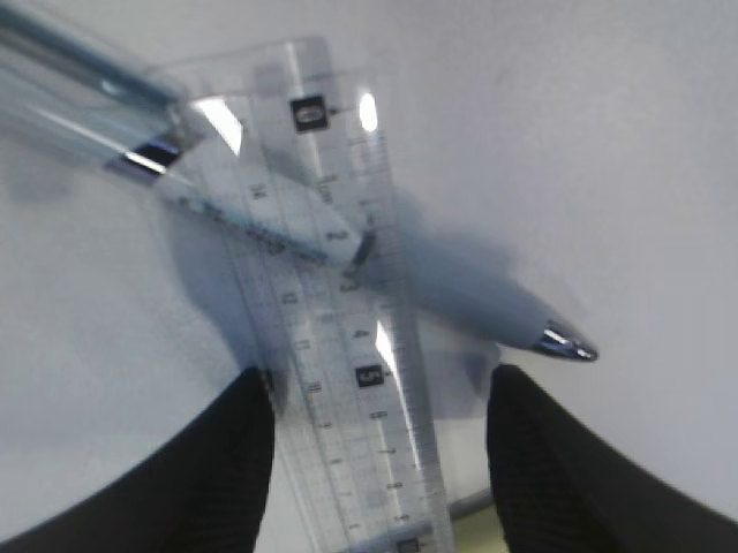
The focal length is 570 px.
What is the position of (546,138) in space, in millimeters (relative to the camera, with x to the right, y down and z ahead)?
(29, -20, 96)

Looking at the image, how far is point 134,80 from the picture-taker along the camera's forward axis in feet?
0.271

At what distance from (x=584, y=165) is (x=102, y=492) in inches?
3.51

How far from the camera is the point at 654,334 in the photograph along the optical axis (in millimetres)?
118

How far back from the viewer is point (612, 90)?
0.093 metres

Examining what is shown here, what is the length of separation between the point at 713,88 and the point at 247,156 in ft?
0.251

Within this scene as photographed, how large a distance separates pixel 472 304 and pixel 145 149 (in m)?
0.060

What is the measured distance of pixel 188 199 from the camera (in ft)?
0.290

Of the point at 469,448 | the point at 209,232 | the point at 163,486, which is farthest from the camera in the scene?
the point at 469,448

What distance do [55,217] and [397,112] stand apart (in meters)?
0.059

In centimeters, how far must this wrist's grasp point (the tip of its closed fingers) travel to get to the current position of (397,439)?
0.8

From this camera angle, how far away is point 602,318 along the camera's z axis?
11.4 centimetres

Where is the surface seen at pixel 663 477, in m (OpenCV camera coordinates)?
(0.072, 0.054, 0.140)

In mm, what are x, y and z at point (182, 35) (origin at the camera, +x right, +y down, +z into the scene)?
(-28, -33, 84)

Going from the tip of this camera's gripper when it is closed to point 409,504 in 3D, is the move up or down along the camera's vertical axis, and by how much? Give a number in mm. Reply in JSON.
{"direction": "down", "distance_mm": 25}

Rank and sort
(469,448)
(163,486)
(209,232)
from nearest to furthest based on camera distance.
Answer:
(163,486) < (209,232) < (469,448)

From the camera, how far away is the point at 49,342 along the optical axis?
0.107 m

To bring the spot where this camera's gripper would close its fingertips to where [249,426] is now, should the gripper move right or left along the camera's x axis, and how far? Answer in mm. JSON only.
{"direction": "left", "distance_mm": 23}

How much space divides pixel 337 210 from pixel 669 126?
0.190 feet

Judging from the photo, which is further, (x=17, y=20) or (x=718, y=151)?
(x=718, y=151)

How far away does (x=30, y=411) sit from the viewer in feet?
0.373

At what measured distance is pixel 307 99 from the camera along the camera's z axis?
0.085 m

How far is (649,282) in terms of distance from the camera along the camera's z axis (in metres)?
0.111

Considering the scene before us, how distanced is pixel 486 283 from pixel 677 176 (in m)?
0.039

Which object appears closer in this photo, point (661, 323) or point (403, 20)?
point (403, 20)

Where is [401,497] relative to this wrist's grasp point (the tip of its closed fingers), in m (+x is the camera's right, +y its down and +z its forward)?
(0.005, 0.023, 0.011)

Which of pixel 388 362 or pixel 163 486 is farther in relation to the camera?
pixel 388 362
